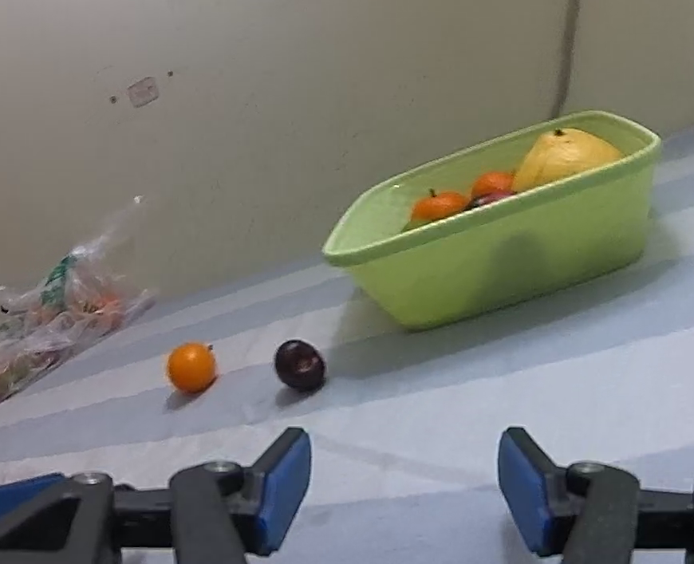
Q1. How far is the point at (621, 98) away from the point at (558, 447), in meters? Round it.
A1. 0.38

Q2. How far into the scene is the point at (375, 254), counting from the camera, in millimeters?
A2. 261

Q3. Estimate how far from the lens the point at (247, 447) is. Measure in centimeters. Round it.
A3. 26

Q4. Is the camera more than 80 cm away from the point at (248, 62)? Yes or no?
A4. no

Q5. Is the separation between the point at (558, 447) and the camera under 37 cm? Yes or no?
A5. yes

